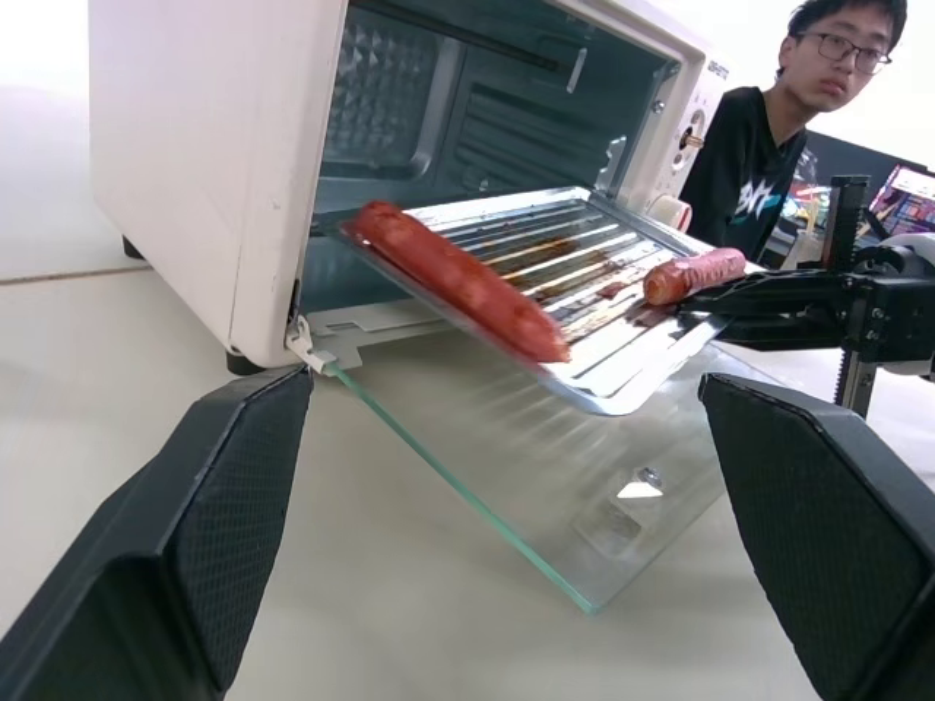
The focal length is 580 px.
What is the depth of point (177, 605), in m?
0.060
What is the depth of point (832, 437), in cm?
7.2
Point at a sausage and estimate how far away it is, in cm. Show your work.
Pixel: (424, 254)
Edges: (451, 304), (481, 262)
Size in pixels = sqrt((481 - 451)**2 + (304 - 262)**2) = 52 px
Physical size ~ 2.0 cm
Distance from the camera = focal length * physical size / size in pixels = 580 * 2.0 / 52 = 22.3 cm
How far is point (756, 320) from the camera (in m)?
0.275
